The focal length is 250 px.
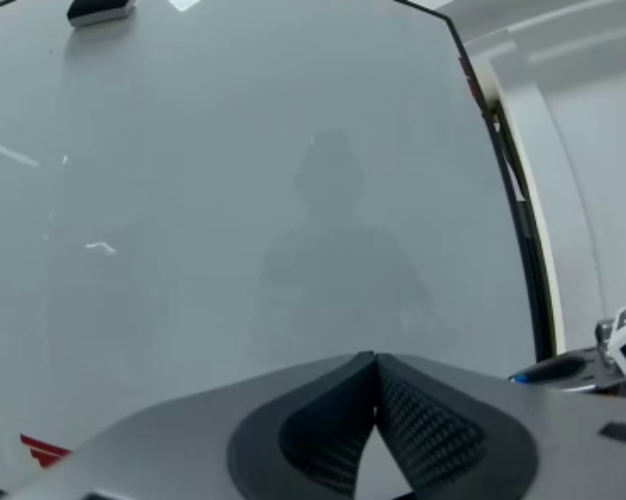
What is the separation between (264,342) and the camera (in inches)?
10.16

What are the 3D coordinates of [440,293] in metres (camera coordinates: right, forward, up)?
(0.159, 0.295, -0.058)

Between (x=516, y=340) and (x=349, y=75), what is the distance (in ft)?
1.584

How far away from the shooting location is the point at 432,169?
0.326 metres

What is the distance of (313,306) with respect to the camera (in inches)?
10.70

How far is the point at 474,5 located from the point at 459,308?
3.458 ft

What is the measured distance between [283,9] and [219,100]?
235 mm

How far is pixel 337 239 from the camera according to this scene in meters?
0.288

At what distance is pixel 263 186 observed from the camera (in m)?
0.285

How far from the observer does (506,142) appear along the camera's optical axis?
0.688 metres

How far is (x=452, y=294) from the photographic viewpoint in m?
0.298

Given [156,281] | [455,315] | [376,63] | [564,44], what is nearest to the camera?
[156,281]

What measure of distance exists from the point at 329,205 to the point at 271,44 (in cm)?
27.0

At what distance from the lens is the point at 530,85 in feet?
1.596

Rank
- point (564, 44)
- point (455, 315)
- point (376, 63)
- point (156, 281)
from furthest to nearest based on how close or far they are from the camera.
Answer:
point (564, 44) > point (376, 63) > point (455, 315) > point (156, 281)

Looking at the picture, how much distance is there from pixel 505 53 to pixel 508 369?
921 millimetres

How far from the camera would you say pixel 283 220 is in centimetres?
28.2

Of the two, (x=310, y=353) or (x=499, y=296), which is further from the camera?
(x=499, y=296)

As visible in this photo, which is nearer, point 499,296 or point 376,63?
point 499,296

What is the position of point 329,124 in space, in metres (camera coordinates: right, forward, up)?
(0.016, 0.313, 0.165)

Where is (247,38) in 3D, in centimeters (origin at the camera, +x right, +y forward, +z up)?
(-11.4, 31.8, 31.4)

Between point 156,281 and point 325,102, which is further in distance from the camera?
point 325,102

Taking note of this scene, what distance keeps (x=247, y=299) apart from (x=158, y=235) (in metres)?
0.115
